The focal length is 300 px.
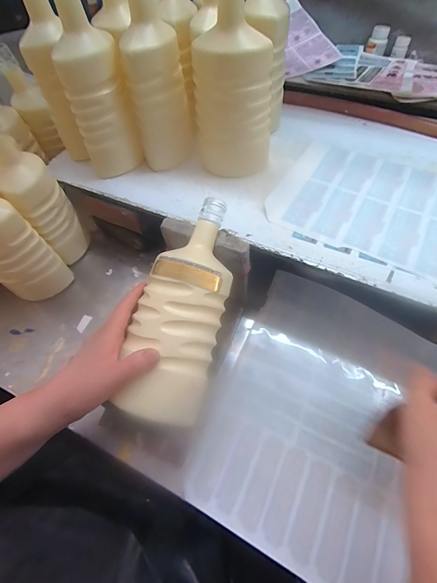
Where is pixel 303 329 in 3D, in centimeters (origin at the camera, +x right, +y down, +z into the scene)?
(13.0, 5.4, 47.1)

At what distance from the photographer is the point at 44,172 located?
42.6cm

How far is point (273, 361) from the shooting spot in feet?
1.468

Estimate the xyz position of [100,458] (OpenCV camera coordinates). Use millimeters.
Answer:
(-156, 218, 425)

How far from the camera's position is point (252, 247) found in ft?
1.299

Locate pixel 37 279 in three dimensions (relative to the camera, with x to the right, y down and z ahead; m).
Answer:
(-0.277, -0.021, 0.461)

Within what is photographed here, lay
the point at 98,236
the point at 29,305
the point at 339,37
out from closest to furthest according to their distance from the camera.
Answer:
1. the point at 29,305
2. the point at 98,236
3. the point at 339,37

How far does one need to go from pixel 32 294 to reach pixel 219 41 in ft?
1.471

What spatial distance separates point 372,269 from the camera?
0.365 metres

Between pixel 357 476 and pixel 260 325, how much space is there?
0.212 meters

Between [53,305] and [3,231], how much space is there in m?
0.163

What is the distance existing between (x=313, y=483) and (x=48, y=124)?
2.265 feet

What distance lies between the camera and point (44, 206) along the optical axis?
43.9 centimetres

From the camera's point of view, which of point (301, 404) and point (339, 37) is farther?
point (339, 37)

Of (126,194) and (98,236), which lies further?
(98,236)

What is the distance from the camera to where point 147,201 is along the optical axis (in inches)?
17.61

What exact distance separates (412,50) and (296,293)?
2.037 feet

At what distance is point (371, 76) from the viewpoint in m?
0.568

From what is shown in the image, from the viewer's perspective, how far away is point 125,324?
35.0 cm

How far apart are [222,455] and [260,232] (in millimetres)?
283

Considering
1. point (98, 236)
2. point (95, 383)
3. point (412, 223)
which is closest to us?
point (95, 383)

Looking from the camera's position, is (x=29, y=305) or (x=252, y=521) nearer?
(x=252, y=521)

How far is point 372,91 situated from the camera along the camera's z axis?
1.764 feet
